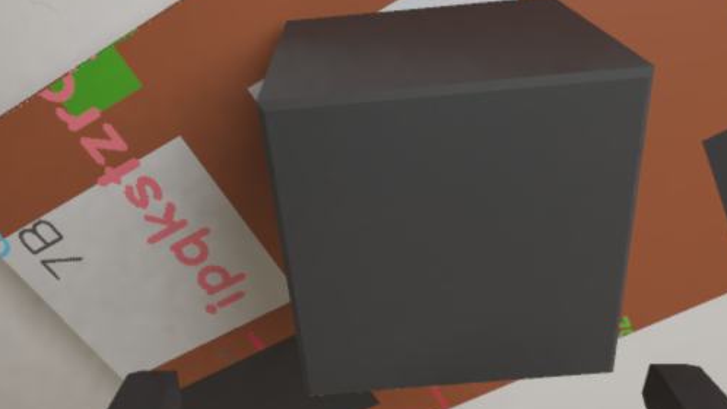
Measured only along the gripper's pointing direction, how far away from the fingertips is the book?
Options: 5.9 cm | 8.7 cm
8.7 cm
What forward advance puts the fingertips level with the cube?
2.5 cm
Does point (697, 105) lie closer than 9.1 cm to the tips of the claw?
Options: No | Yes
No
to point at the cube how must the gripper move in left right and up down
0.8 cm right / 1.8 cm up
